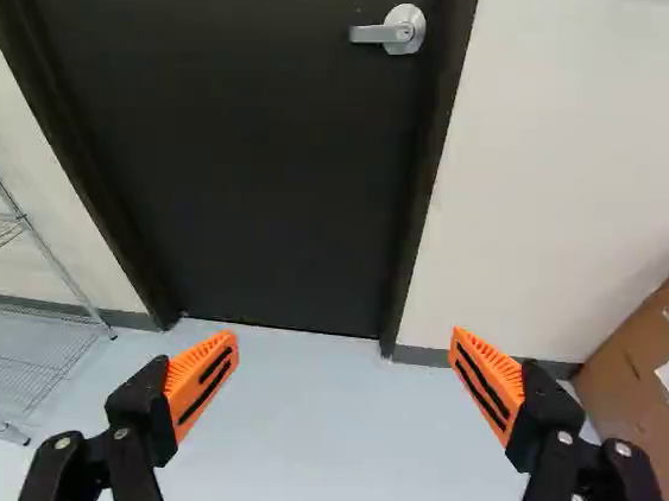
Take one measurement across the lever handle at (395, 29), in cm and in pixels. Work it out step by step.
Physical size ≈ 14.7 cm
Edge pixels: (349, 29), (425, 29)
Size in pixels = 425 − 349 = 76 px
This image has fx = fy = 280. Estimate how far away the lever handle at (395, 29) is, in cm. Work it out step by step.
Distance from the camera = focal length × physical size ÷ size in pixels = 280 × 14.7 ÷ 76 = 54.2 cm
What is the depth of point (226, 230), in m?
0.92
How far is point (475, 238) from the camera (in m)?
0.76
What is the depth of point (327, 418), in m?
0.94
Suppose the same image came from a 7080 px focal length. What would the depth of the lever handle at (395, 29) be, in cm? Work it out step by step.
Distance from the camera = focal length × physical size ÷ size in pixels = 7080 × 14.7 ÷ 76 = 1369.4 cm
